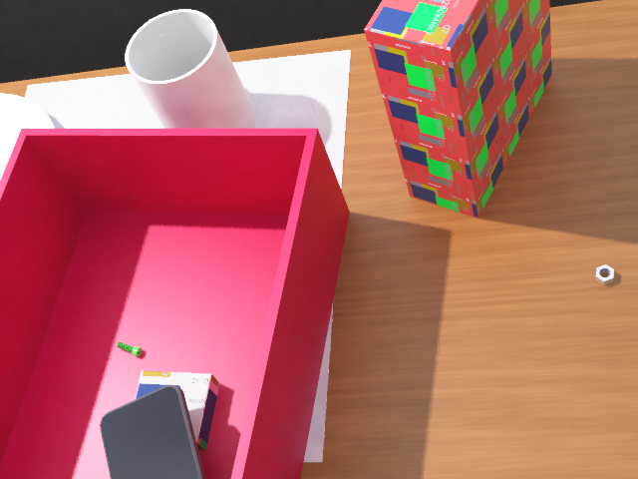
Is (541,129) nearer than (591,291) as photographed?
No

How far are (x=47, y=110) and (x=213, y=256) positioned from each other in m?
0.282

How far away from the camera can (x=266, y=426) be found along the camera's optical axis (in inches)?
23.77

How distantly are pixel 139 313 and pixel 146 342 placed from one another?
3.0 centimetres

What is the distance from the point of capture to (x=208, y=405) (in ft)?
2.329

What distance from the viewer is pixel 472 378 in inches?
27.11

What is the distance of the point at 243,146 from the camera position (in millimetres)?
717

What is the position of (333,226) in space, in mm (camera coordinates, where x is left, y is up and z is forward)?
(-12, 11, 743)

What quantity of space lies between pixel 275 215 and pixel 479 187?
183 mm

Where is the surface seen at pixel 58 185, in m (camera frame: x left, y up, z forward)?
(0.231, 0.048, 0.808)

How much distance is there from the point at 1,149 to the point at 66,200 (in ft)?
0.492

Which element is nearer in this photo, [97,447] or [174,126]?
[97,447]

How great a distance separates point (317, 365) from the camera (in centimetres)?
71.3

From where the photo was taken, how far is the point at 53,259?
80.5cm

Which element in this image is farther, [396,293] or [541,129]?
[541,129]

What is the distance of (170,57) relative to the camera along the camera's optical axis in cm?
84.3

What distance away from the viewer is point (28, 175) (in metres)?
0.765
